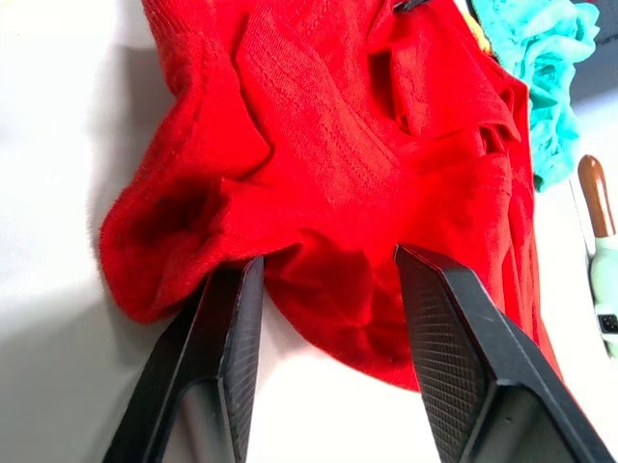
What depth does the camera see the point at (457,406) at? About 65 millimeters
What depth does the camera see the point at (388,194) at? About 139 millimeters
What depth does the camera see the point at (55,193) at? About 77 millimeters
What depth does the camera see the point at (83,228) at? About 78 millimeters
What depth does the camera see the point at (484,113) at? About 171 millimeters
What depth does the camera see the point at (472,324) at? About 62 millimeters
